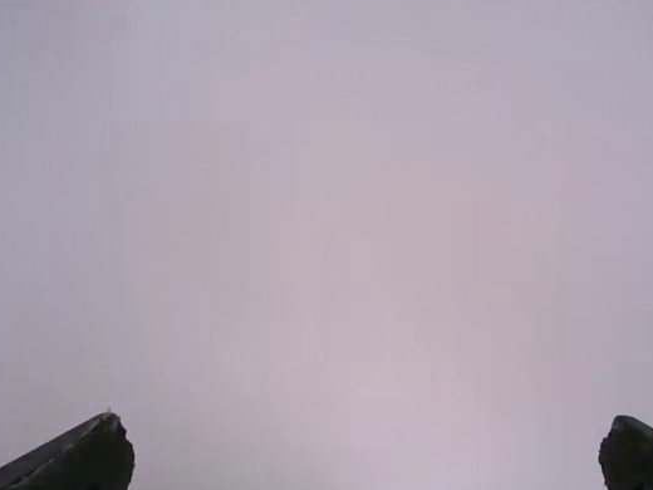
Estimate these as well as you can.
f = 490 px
pixel (118,308) camera depth (inches):
9.4
depth reading for pixel (619,70) (inches):
14.8
closer: pixel (289,334) or pixel (482,145):
pixel (289,334)
